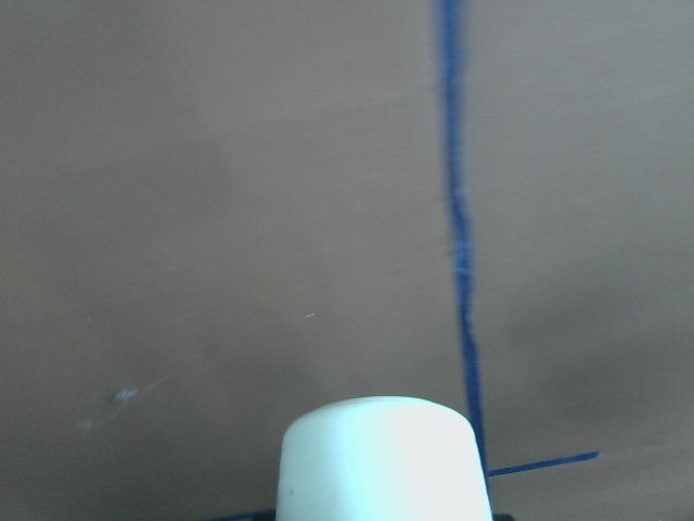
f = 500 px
What's farther from the viewpoint: the spot at [313, 270] or the spot at [180, 499]? the spot at [180, 499]
What depth does the camera see the spot at [672, 49] at? 192 mm
How far off is the spot at [672, 49] from the spot at [130, 202]? 229 mm
If I'm looking through this camera, how far away is the spot at [130, 202]? 222 mm
Guess how far the spot at [420, 60] is from the lens. 190 mm
If I'm looking through this camera, how far away is the spot at [8, 506]? 382 mm
Find the distance between the spot at [240, 482] and the spot at [420, 60]. 326 mm
What's the distance to the spot at [240, 482] from the camera position? 380 mm
